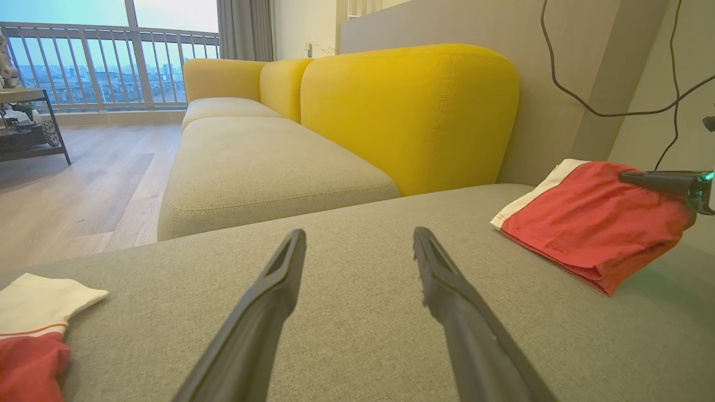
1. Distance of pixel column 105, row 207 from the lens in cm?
119.1 cm
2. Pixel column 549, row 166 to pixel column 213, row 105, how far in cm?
194.1 cm
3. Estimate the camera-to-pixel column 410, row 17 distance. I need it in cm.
111.3 cm
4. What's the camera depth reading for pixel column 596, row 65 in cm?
59.8 cm
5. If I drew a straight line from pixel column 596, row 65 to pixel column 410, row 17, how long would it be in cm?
77.1 cm
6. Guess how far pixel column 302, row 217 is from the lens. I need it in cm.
43.2 cm
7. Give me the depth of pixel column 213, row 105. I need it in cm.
181.5 cm
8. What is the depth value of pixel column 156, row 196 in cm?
132.6 cm
